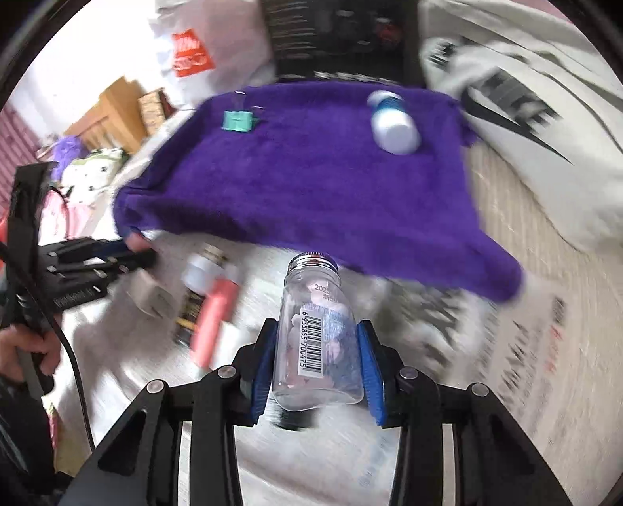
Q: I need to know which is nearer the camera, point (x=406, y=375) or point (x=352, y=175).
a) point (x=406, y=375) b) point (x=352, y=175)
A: a
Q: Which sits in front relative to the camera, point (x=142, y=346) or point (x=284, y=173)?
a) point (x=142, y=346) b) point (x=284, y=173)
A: a
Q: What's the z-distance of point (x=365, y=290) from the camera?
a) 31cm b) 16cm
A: b
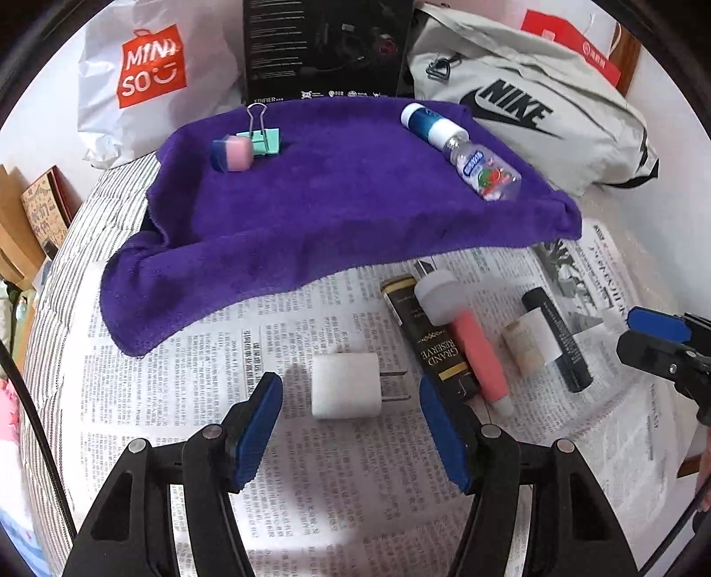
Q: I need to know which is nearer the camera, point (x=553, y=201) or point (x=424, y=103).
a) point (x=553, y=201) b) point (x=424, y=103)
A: a
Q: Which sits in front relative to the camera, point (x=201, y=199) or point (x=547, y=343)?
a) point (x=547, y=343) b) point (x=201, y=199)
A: a
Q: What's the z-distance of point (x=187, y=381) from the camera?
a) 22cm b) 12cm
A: b
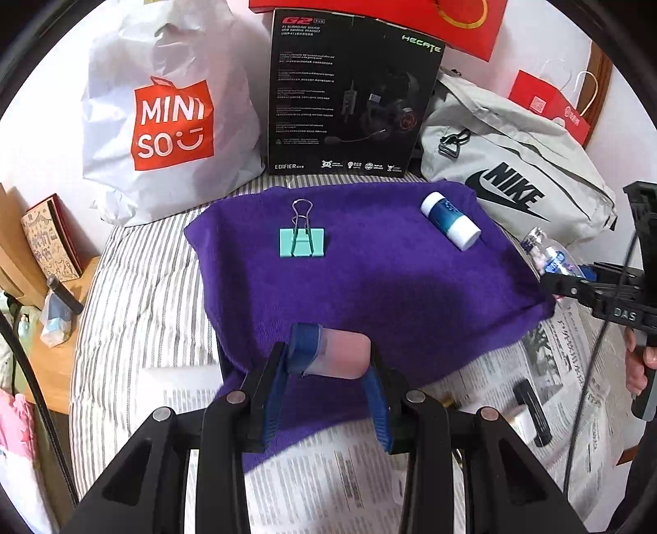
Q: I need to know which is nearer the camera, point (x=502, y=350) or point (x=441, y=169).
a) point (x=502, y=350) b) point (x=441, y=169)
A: a
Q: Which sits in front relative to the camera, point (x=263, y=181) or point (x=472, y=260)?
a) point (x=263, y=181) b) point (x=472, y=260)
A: b
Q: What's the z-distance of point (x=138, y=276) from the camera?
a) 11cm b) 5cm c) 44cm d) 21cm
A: d
